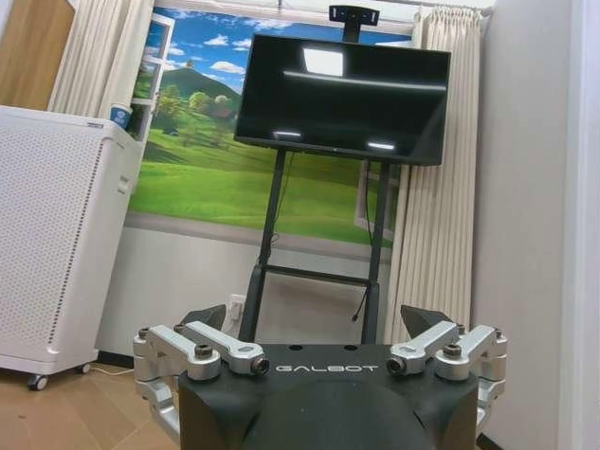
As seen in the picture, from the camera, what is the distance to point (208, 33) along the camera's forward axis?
2116 millimetres

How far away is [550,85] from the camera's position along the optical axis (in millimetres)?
1379

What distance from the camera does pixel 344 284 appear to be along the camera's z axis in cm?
184.0

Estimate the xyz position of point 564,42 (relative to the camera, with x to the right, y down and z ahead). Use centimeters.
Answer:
(95.3, -66.0, 134.3)

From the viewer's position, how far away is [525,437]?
1.223 m

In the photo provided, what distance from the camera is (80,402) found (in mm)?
1275

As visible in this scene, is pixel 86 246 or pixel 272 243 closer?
pixel 86 246

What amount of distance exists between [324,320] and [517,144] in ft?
3.798

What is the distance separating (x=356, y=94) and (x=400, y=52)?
0.306 meters

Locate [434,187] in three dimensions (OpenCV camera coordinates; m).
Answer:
(0.646, -0.182, 1.791)

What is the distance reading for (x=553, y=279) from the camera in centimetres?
120.7

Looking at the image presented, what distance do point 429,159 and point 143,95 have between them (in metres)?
1.568

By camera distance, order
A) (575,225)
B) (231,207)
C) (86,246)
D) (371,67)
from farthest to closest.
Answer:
(231,207) > (371,67) > (86,246) > (575,225)

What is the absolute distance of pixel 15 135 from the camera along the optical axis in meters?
1.495

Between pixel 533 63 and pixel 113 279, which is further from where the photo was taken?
pixel 113 279

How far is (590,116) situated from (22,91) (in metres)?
2.304

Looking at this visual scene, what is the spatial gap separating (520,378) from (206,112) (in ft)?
6.176

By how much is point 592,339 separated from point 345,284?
998mm

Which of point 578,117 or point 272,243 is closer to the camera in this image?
point 578,117

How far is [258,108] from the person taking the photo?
1763mm

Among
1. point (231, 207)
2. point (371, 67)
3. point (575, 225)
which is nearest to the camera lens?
point (575, 225)

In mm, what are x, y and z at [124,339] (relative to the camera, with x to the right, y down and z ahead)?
(-872, 571, 1820)

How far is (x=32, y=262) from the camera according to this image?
1396 mm
